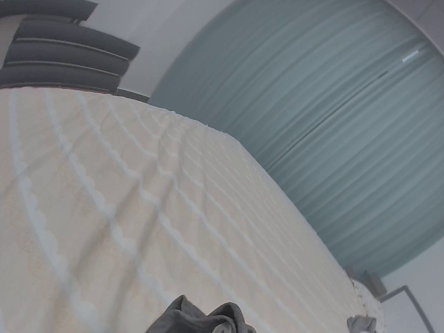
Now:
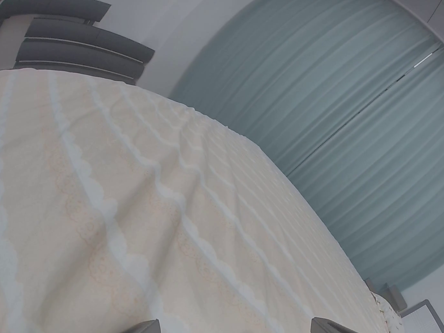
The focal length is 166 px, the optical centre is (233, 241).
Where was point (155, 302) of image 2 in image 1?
[140, 266]
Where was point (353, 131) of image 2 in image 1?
[332, 125]
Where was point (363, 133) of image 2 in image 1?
[343, 127]
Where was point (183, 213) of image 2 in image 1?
[159, 210]
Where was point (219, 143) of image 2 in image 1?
[196, 145]
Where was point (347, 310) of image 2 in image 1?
[311, 289]
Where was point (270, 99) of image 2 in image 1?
[253, 94]
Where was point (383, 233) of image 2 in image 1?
[362, 223]
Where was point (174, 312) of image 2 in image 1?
[152, 273]
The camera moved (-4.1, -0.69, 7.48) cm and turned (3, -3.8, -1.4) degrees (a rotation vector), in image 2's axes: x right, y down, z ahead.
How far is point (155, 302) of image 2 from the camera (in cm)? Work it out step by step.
Match in image 1: (140, 266)
Lens distortion: too large to triangulate
Estimated depth ~ 10.3 cm
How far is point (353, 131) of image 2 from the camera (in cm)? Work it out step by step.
Match in image 1: (332, 125)
Lens distortion: too large to triangulate
Estimated depth ~ 105.8 cm
